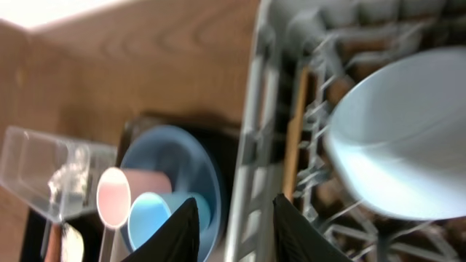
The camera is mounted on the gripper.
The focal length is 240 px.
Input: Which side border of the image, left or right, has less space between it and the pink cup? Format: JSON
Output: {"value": "left"}
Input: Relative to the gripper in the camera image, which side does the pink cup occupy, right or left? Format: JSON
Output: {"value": "left"}
